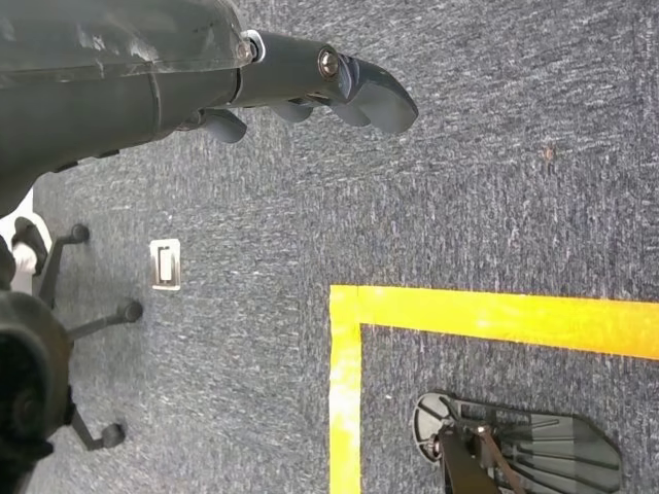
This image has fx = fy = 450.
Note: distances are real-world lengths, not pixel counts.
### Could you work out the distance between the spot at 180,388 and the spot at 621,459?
The distance is about 782 mm.

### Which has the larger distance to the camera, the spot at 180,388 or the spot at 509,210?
That would be the spot at 180,388.

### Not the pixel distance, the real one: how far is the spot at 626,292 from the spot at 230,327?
I get 624 mm.

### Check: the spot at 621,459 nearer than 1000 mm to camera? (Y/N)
Y.

